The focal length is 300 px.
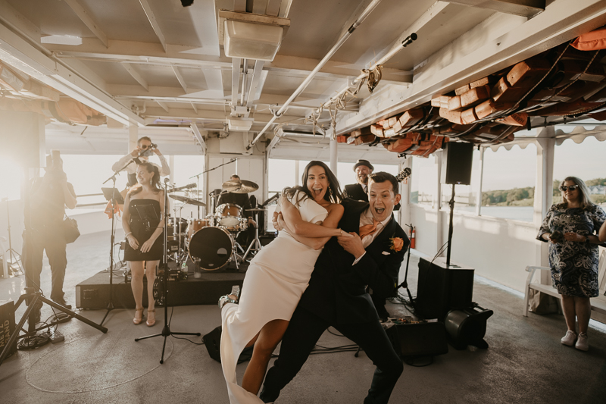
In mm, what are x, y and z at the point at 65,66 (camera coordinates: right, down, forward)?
(-2739, -1564, 3508)

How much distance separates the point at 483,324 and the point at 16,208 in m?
9.17

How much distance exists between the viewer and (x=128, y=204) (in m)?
3.74

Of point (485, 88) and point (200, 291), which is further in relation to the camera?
point (200, 291)

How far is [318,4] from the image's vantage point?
2562 millimetres

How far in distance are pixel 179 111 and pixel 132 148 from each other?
126 cm

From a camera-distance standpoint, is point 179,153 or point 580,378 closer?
point 580,378

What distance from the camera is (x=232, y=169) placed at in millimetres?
10586

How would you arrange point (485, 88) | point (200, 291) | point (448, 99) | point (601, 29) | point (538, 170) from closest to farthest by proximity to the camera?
1. point (601, 29)
2. point (485, 88)
3. point (448, 99)
4. point (200, 291)
5. point (538, 170)

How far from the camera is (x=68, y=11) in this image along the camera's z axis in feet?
8.92

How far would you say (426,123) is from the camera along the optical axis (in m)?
4.05

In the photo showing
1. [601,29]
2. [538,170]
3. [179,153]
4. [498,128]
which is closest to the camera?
[601,29]

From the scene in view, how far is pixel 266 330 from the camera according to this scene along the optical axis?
6.23ft

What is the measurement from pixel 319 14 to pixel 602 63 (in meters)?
2.19

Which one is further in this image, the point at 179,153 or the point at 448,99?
the point at 179,153

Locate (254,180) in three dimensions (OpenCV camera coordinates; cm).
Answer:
(-170, -74, 1056)

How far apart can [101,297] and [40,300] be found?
0.96m

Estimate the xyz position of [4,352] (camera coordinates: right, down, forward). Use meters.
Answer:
(-2.68, 1.35, 2.74)

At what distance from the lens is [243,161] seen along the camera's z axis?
10.5 metres

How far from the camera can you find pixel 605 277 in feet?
13.7

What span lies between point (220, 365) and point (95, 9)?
351cm

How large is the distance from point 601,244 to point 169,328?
504cm

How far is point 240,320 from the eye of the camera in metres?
1.89
